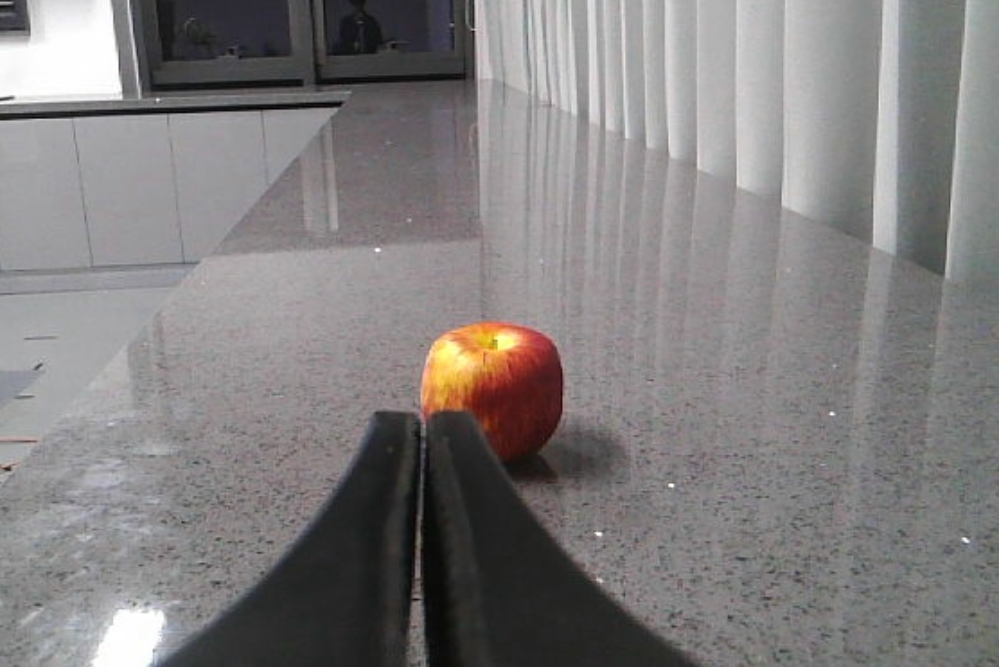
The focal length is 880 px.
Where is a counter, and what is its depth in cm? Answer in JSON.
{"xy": [751, 480], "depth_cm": 42.1}
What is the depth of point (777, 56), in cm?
106.4
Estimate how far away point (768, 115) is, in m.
1.101
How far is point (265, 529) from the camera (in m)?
0.396
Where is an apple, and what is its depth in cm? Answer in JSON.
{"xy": [495, 385], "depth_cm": 41.6}
